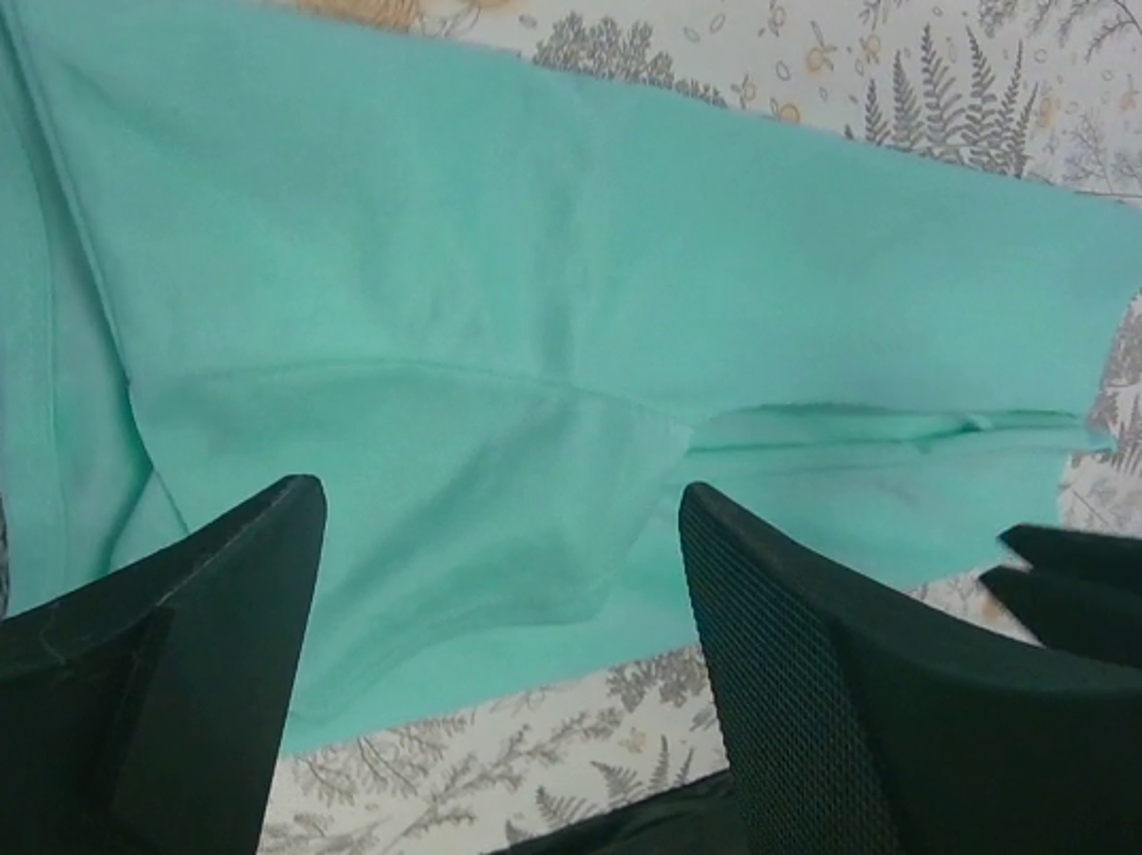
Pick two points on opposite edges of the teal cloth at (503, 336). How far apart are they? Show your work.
Physical size ~ 23.0 cm
Edge pixels: (417, 715), (564, 75)
Size in the image = sqrt((564 - 417)**2 + (715 - 75)**2) = 657 px
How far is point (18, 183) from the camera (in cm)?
19.6
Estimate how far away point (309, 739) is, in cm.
28.2
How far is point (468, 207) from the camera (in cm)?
25.8
